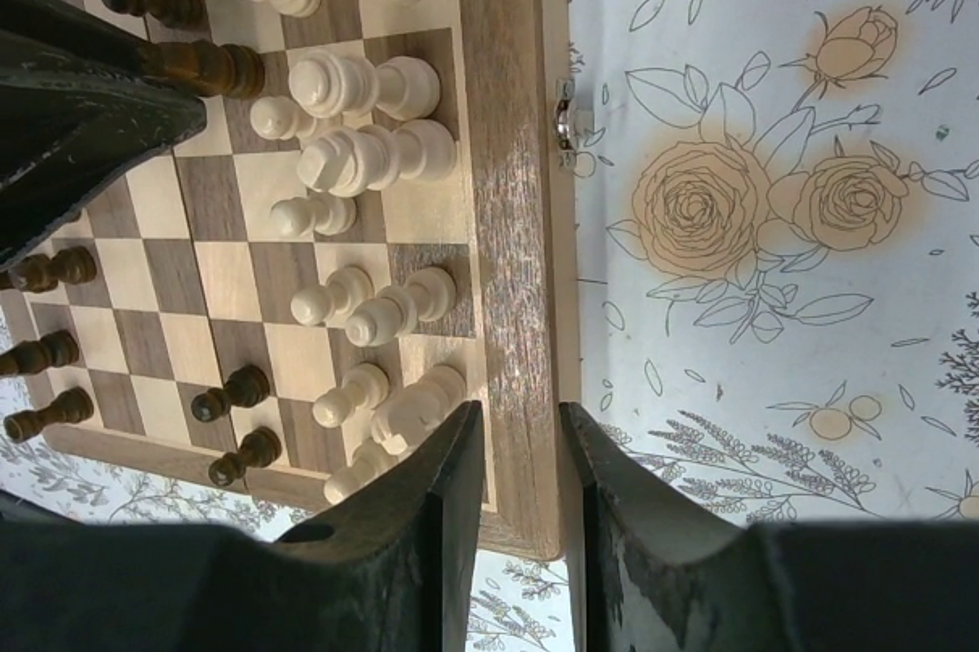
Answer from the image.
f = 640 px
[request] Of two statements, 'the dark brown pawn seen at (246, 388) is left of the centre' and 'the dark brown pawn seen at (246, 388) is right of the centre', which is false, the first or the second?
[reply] the second
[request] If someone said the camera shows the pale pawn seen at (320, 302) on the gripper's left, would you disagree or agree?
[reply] agree
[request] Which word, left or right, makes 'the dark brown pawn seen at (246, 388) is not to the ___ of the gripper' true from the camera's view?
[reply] right
